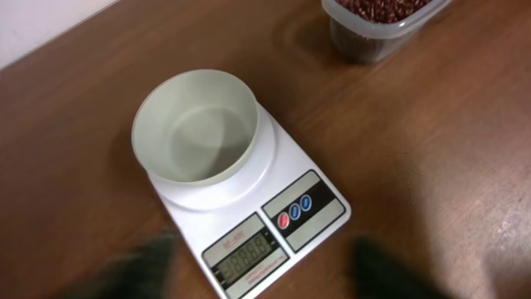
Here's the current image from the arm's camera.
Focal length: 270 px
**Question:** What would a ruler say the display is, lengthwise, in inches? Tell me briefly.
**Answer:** 2 in or so.

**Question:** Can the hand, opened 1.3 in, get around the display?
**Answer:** yes

